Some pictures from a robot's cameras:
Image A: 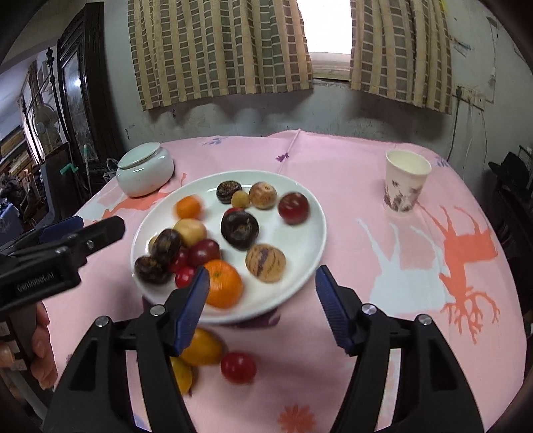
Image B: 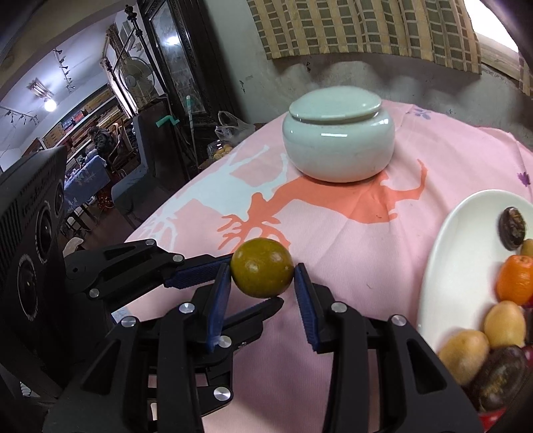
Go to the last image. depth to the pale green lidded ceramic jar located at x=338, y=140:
17.6 cm
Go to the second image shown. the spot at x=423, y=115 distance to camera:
24.9 cm
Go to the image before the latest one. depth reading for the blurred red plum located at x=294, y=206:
25.3 cm
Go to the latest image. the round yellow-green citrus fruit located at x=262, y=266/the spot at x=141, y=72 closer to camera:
the round yellow-green citrus fruit located at x=262, y=266
